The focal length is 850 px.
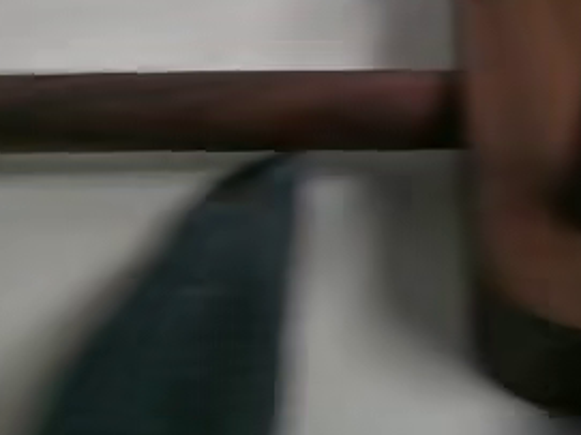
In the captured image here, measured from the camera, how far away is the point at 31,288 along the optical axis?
0.096 meters

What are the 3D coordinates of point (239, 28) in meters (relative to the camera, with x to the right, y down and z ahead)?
(-0.007, -0.026, 0.116)

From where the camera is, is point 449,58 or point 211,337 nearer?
point 211,337

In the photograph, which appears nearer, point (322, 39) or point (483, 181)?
point (483, 181)

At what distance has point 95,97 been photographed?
10.1cm

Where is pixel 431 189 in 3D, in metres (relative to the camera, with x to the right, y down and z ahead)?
(0.017, -0.003, 0.100)

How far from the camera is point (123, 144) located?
0.104 metres

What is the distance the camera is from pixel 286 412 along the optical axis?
8.7cm

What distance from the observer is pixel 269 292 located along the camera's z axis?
0.293 feet

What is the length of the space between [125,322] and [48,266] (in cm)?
2.2

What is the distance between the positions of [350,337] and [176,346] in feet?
0.071

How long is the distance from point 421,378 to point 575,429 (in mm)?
16

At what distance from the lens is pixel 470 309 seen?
0.298 feet

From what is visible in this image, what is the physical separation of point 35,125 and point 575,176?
2.42 inches

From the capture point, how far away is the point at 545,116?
88 mm

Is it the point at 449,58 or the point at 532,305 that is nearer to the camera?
the point at 532,305

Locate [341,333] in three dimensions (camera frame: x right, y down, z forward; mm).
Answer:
(6, 12, 90)

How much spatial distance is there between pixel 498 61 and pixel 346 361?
3.7cm

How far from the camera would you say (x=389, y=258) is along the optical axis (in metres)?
0.095

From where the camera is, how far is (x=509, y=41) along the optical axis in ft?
0.310
